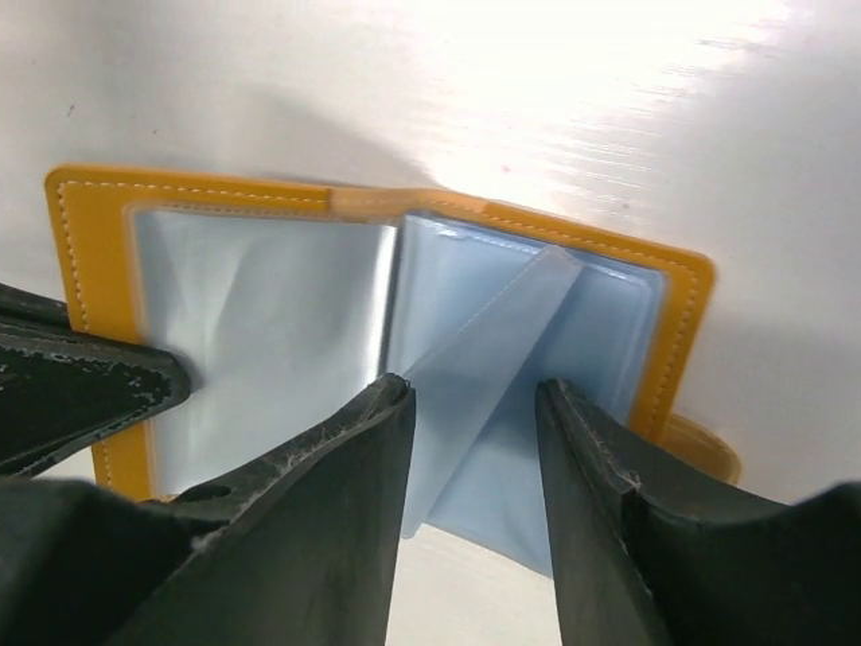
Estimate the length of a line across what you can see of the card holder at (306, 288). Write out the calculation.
True size ≈ 15.1 cm
Edges: (70, 305), (669, 413)
Apparent size = √((669 − 70)² + (413 − 305)²) = 609 px
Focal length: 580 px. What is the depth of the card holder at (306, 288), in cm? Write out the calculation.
Depth = focal length × true size ÷ apparent size = 580 × 15.1 ÷ 609 = 14.4 cm
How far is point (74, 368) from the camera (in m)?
0.14
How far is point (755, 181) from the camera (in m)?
0.13
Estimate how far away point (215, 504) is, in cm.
6.7
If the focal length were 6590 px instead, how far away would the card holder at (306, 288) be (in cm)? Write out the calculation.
Depth = focal length × true size ÷ apparent size = 6590 × 15.1 ÷ 609 = 163.4 cm
